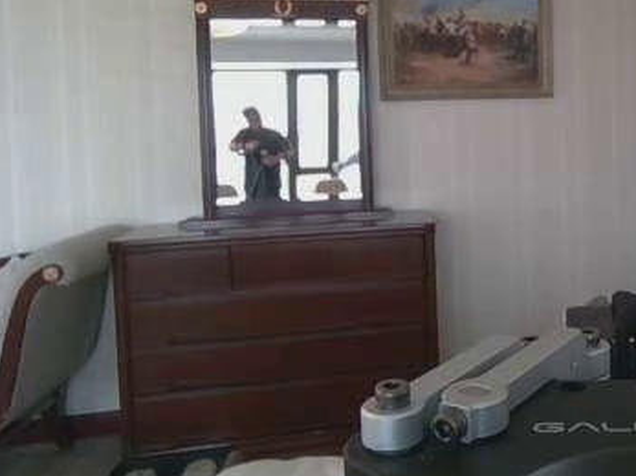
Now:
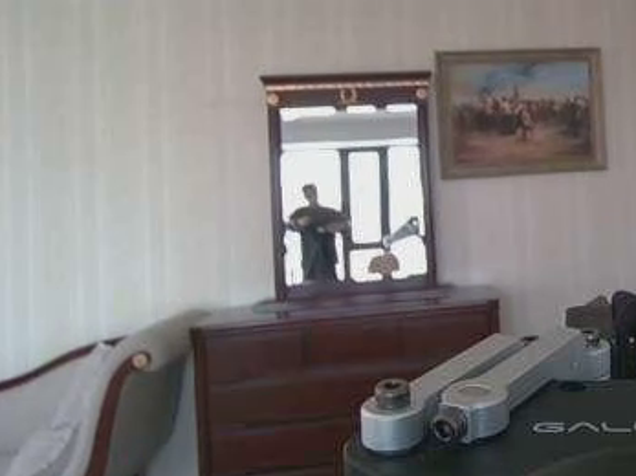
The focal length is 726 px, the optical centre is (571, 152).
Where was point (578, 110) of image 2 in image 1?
[525, 35]
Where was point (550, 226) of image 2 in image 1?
[493, 152]
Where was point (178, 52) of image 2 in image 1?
out of view
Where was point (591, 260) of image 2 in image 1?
[533, 189]
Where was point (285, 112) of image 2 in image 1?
[214, 23]
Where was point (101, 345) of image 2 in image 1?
[15, 258]
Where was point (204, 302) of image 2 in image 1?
[125, 218]
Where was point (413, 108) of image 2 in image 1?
[352, 25]
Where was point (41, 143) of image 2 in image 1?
out of view
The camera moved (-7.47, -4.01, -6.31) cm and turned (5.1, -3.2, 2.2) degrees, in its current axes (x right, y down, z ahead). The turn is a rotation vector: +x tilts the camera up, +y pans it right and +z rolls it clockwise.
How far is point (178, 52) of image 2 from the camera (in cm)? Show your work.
Match in image 1: out of view, so can't triangulate
Depth ≈ 318.5 cm
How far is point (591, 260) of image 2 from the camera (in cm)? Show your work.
Match in image 1: (533, 189)
Lens distortion: small
Corrected for the turn = (533, 189) rotated by (-5.1, 3.2, -2.2) degrees = (576, 255)
Disparity in x = 576 - 591 = -15 px
Pixels from centre = 576 - 571 = 5 px
Depth = (focal length · move right - pixels from centre · move ahead) / disparity = (726 · (-7.47) - 5 · (-6.31)) / (-15) = (-5423.22 - (-31.55)) / (-15) = -5391.67 / (-15) = 359.4 cm
